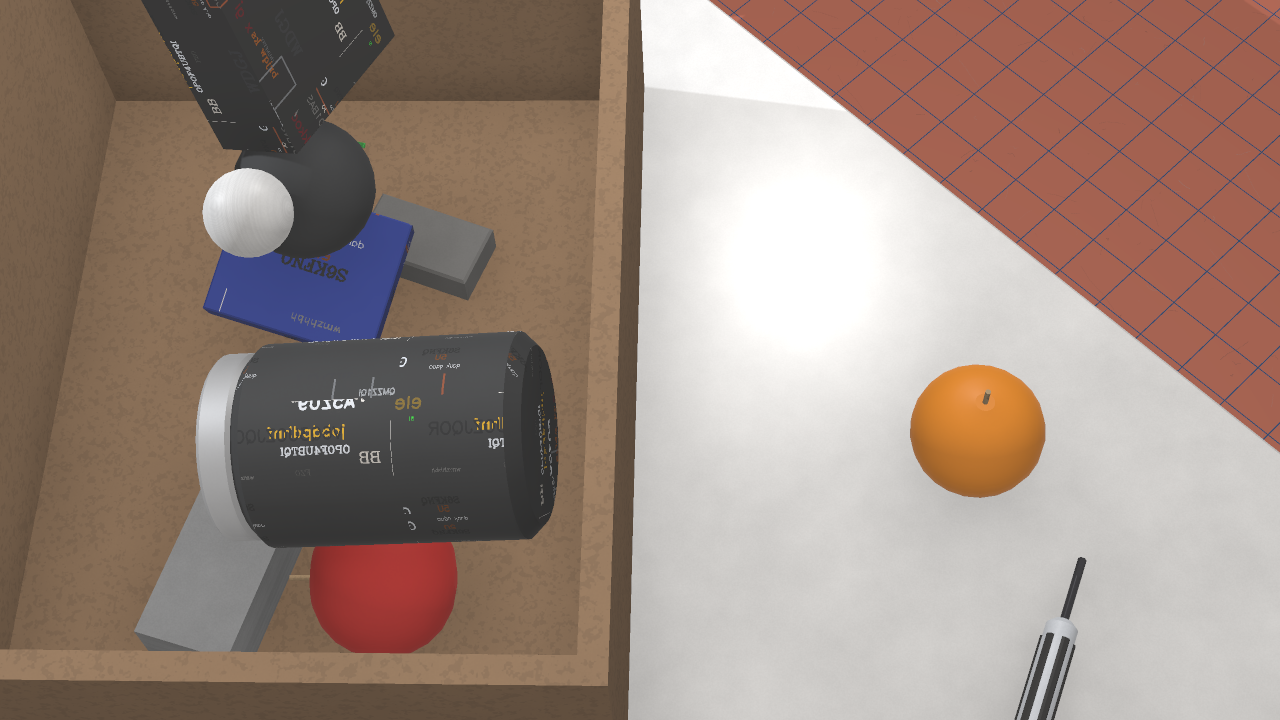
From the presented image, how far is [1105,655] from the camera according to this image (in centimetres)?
85.8

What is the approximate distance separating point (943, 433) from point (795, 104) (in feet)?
0.78

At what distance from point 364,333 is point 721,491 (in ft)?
0.62

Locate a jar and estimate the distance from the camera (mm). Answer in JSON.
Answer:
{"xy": [380, 441], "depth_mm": 752}

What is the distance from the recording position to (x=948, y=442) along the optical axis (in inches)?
33.79

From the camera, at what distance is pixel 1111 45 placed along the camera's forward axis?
1.83m

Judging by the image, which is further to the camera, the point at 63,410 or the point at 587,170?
the point at 587,170

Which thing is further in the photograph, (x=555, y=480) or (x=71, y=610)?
(x=71, y=610)

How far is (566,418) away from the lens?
922 millimetres

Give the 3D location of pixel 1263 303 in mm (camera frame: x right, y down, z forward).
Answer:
(560, -51, 1686)

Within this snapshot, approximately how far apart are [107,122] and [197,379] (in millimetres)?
168

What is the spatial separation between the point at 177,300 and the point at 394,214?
0.12 m

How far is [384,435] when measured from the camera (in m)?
0.75

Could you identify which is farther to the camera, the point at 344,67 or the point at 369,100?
the point at 369,100

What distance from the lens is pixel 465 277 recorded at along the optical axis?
0.94 metres

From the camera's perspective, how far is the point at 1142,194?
5.730 feet

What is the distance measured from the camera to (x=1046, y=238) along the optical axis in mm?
1726

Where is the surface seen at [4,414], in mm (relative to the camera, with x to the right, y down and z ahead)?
(-293, 25, 865)
